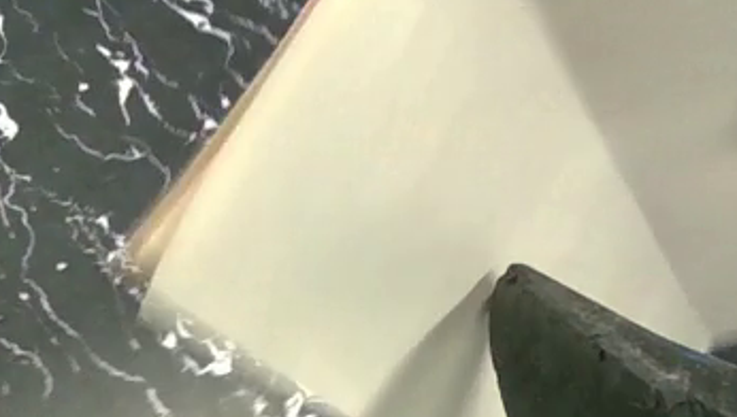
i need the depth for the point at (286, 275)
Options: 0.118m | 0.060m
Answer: 0.118m
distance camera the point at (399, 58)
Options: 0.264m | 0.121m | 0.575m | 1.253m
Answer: 0.121m
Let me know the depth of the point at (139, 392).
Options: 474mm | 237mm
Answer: 474mm
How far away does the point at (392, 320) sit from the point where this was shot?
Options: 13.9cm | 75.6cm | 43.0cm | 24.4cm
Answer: 13.9cm
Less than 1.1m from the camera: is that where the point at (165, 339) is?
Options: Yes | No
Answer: Yes
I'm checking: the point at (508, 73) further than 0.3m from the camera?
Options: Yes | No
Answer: No
